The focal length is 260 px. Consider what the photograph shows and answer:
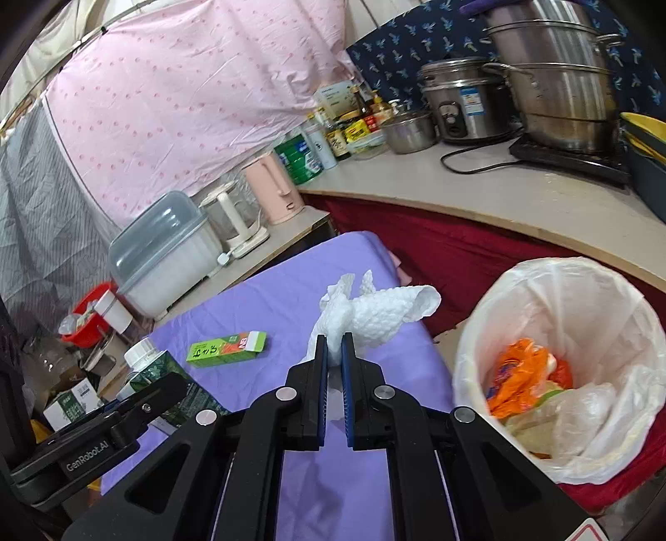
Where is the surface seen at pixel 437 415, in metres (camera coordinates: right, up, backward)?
(0.033, -0.044, -0.071)

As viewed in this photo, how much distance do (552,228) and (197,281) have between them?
2.986 feet

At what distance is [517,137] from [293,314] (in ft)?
2.523

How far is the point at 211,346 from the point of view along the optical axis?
39.1cm

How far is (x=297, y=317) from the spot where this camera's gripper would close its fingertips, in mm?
283

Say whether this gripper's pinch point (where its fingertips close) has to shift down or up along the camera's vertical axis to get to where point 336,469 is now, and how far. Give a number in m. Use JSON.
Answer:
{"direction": "down", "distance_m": 0.148}

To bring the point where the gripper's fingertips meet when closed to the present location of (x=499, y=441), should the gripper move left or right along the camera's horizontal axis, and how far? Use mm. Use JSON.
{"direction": "right", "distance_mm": 44}

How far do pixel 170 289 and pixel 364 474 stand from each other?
77.8 centimetres

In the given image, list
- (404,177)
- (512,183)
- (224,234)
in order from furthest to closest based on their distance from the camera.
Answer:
(224,234) → (404,177) → (512,183)

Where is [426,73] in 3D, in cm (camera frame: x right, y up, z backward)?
(25.2, 57.2, -51.0)

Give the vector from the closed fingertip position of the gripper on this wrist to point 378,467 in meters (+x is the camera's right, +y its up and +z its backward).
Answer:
(0.039, -0.137, -0.061)

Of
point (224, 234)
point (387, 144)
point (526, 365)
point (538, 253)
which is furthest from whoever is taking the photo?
point (224, 234)

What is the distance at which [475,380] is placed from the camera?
19.2 cm

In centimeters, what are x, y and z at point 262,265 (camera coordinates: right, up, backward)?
(-20.3, 4.1, -70.8)

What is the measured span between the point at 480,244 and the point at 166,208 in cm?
89.0

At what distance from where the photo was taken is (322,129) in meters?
0.909

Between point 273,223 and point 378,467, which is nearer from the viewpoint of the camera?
point 378,467

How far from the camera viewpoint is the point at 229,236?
0.828 meters

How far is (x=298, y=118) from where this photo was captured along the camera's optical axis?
974 mm

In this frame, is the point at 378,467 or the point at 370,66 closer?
the point at 378,467

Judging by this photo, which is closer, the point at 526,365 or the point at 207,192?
the point at 526,365

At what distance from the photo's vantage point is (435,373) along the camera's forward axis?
9.68 inches

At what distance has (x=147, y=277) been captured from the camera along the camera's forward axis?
646 millimetres

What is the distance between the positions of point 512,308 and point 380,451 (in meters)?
0.229

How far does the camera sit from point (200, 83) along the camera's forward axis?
0.661 m

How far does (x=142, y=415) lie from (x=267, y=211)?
0.844m

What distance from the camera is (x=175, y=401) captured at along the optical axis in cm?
12.0
